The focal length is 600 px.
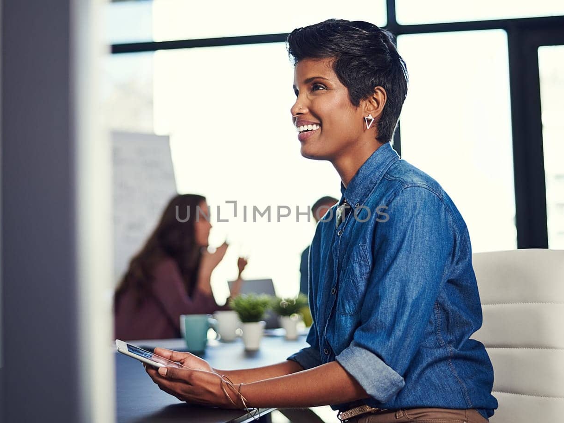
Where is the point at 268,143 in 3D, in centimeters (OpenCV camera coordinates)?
(-8, -43, 379)

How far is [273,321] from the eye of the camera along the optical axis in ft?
8.41

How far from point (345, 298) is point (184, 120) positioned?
10.0ft

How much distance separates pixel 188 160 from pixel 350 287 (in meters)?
3.03

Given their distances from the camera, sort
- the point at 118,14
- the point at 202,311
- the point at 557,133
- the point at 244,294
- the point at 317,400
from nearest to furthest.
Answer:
the point at 317,400 < the point at 244,294 < the point at 202,311 < the point at 557,133 < the point at 118,14

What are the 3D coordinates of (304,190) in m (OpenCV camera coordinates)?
(0.14, -0.13, 3.73)

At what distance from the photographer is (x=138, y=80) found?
412cm

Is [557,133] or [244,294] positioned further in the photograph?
[557,133]

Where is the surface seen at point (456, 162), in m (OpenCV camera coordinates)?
(1.03, -0.29, 3.58)

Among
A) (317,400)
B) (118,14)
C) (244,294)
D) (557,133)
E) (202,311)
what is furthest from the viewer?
(118,14)

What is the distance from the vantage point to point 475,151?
3.58 m

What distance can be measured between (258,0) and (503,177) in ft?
6.01

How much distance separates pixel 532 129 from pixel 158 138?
2364 millimetres

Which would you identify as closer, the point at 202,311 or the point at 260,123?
the point at 202,311

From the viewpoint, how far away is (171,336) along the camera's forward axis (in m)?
2.80

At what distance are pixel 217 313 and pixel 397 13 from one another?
2280 mm

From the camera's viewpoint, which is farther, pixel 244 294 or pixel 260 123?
pixel 260 123

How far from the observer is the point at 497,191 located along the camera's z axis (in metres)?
3.53

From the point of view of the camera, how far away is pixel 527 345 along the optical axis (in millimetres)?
1297

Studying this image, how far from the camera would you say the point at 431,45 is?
3.60 metres

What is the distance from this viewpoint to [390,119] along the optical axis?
1.24 metres

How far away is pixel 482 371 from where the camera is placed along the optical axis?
1057 millimetres

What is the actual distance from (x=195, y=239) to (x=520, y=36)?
7.31 feet
